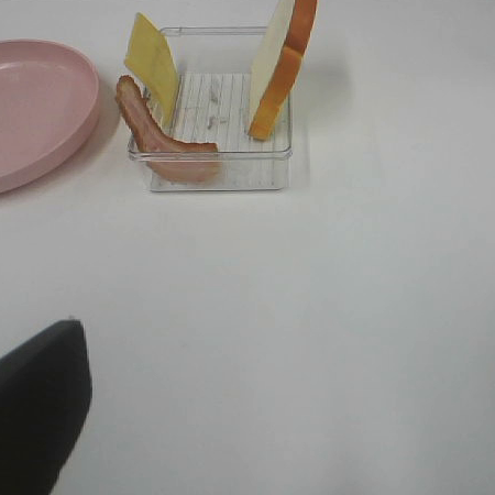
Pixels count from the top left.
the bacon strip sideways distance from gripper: 110mm to the left
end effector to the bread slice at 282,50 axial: 358mm
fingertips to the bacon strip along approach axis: 348mm
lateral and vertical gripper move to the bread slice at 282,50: 1mm to the left, 36mm up
